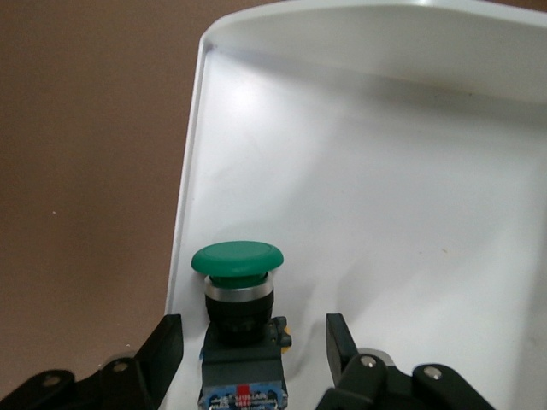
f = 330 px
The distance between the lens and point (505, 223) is 6.7 in.
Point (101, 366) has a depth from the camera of 9.6 in.
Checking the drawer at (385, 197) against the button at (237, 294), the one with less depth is the button.
